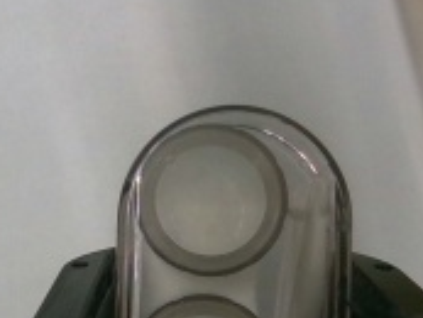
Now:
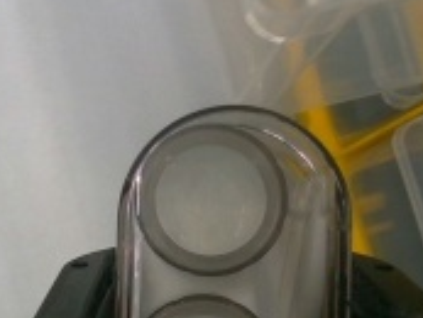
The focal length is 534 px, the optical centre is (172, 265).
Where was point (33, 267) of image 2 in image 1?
hidden
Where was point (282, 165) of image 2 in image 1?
moved
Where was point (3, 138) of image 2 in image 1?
[105, 47]
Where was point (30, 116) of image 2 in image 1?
[140, 20]
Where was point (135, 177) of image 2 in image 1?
on the gripper
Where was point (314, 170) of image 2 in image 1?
moved
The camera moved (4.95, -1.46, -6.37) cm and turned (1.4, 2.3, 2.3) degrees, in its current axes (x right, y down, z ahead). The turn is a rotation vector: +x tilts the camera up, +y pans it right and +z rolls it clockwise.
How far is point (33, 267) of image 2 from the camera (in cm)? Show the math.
Same point in image 1: hidden, so can't triangulate
Estimated depth ~ 27.8 cm
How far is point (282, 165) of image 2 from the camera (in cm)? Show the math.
Same point in image 1: it moved, so can't triangulate
Estimated depth ~ 7.7 cm
